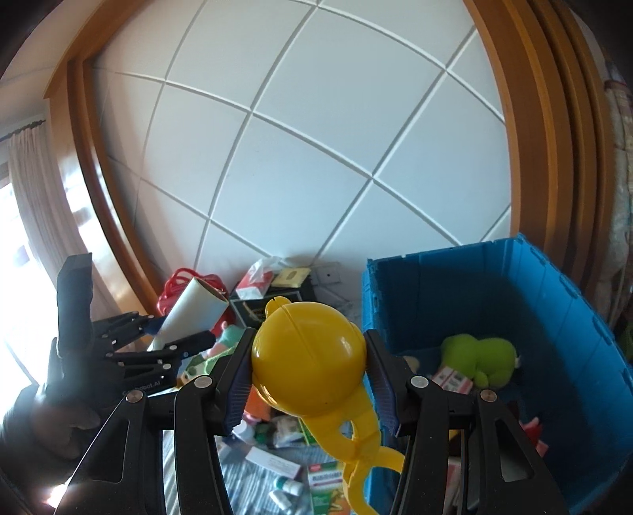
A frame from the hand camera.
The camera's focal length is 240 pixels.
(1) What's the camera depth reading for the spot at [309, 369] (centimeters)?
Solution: 8.9
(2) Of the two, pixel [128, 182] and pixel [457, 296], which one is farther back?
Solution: pixel [128, 182]
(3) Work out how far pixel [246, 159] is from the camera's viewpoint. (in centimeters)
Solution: 70.4
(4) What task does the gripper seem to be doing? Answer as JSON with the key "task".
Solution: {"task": "picking up items from a cluttered surface and putting them in a bin"}
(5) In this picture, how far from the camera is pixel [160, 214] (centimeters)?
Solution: 88.7
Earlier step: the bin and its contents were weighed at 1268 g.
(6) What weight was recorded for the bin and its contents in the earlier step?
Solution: The recorded weight was 1268 g.
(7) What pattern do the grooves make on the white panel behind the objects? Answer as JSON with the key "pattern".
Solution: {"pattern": "diamond grid"}
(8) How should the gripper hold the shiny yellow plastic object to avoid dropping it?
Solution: Keep a gentle but firm grip on its smooth, rounded part so it doesn't slip.
